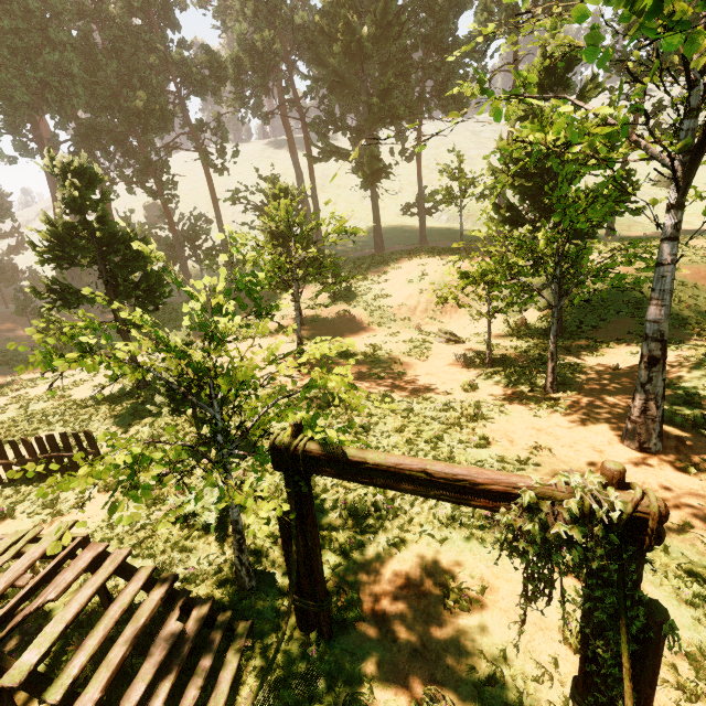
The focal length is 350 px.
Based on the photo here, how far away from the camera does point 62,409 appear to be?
13.9 m

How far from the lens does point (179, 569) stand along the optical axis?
6.12 meters

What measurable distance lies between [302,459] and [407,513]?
441 cm

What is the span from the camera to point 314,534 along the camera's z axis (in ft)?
15.9

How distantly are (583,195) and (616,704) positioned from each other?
9.64 metres

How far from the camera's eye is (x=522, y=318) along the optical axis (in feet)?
71.2

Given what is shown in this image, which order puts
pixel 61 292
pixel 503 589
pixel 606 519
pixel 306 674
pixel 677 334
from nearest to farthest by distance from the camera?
pixel 606 519, pixel 306 674, pixel 503 589, pixel 61 292, pixel 677 334

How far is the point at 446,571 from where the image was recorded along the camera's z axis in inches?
246

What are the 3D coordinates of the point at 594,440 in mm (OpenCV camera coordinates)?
(6695, 2436, 9805)

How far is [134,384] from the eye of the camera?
15.3 metres

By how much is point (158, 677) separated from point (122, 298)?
1189 cm

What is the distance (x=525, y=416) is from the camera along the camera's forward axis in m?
11.5

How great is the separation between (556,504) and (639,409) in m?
8.09

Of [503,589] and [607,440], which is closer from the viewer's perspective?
[503,589]

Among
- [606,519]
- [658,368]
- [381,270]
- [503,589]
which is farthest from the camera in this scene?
[381,270]

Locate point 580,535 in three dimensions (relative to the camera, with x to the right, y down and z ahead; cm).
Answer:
(193, 155, 299)

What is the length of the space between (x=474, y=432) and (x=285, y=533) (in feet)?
24.4

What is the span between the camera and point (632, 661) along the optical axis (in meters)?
3.36

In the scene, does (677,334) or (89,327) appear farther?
(677,334)

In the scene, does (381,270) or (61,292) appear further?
(381,270)

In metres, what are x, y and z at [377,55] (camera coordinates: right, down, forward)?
(2.26, -27.03, 32.09)

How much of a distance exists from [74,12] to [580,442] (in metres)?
42.3

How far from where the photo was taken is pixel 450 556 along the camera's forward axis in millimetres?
6500
